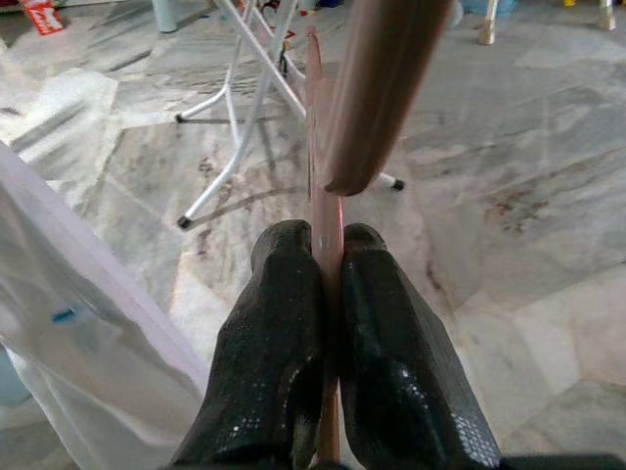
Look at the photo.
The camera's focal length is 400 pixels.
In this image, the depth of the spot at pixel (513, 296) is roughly 33.5 inches.
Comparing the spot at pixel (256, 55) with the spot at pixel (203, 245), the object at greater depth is the spot at pixel (203, 245).
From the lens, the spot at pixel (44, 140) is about 49.6 inches away.
